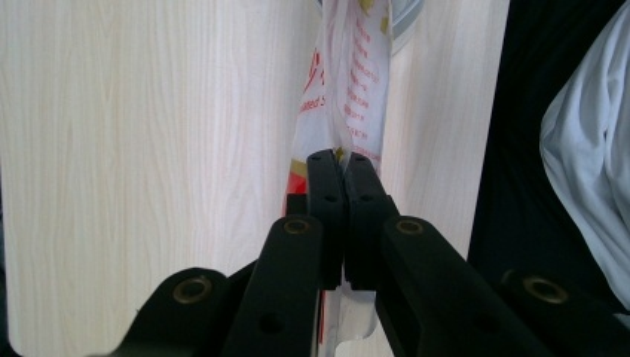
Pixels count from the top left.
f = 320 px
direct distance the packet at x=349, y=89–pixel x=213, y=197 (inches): 11.1
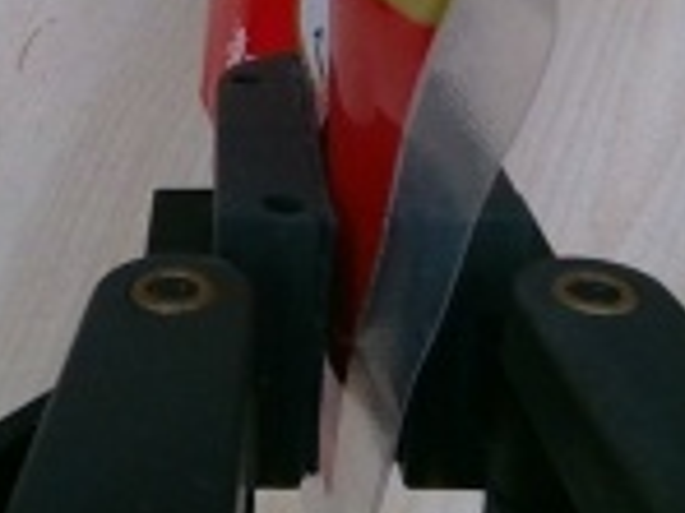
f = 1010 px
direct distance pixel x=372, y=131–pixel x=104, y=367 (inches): 1.4
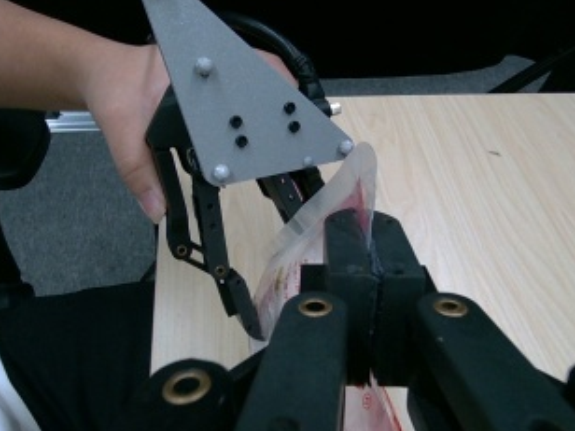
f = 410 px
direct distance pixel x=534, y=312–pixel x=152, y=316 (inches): 14.2
